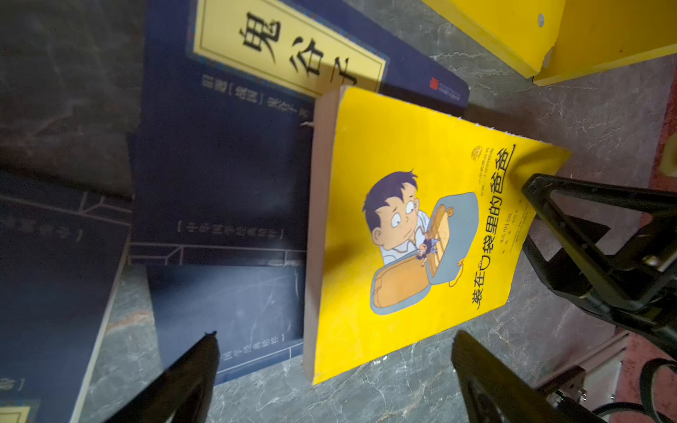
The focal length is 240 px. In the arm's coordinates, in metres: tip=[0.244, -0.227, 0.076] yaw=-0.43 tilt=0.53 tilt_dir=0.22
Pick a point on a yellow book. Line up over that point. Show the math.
Yellow book: at (421, 213)
Where the gripper would land: (299, 295)
Offset right in the image ≈ 0.073 m
Offset up in the image ≈ 0.041 m
Image right, in the arm's axes = (cos(yaw), sin(yaw)) = (cos(-0.43), sin(-0.43)) = (0.909, -0.417)
Image up, in the arm's axes = (-sin(yaw), cos(yaw)) = (0.417, 0.909)
Move = offset right × image right + offset up × image up = 0.073 × (0.909, -0.417) + 0.041 × (0.417, 0.909) = (0.083, 0.007) m
New position = tip + move = (0.244, -0.227) + (0.083, 0.007) = (0.327, -0.220) m
Distance to move = √(0.083² + 0.007²) = 0.083 m
Lined up before moving (within 0.02 m)? 0.083 ≥ 0.02, so no
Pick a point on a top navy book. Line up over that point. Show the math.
Top navy book: at (241, 65)
Where the gripper would land: (299, 295)
Offset right in the image ≈ -0.025 m
Offset up in the image ≈ 0.106 m
Image right, in the arm's axes = (cos(yaw), sin(yaw)) = (cos(-0.43), sin(-0.43)) = (0.909, -0.417)
Image up, in the arm's axes = (-sin(yaw), cos(yaw)) = (0.417, 0.909)
Move = offset right × image right + offset up × image up = -0.025 × (0.909, -0.417) + 0.106 × (0.417, 0.909) = (0.021, 0.107) m
New position = tip + move = (0.244, -0.227) + (0.021, 0.107) = (0.265, -0.120) m
Distance to move = √(0.021² + 0.107²) = 0.109 m
Lined up before moving (within 0.02 m)? 0.109 ≥ 0.02, so no
